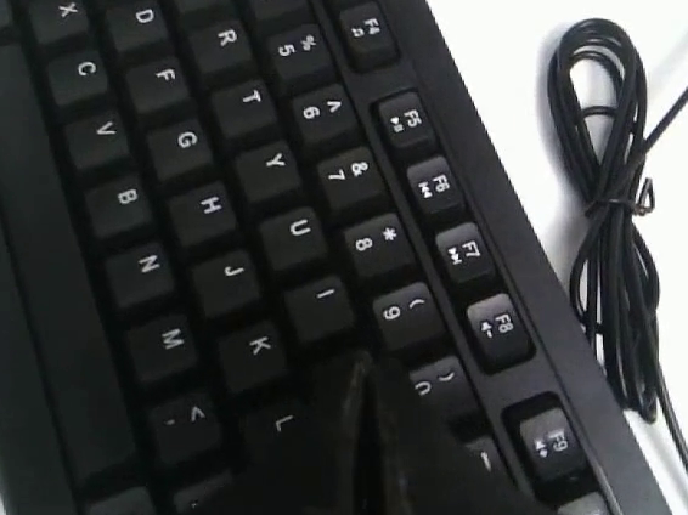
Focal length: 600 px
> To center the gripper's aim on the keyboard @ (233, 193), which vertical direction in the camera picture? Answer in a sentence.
Camera frame says up.
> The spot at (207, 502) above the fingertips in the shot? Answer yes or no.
No.
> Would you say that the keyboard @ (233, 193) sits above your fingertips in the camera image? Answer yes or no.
Yes.
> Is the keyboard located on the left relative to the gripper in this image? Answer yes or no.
Yes.
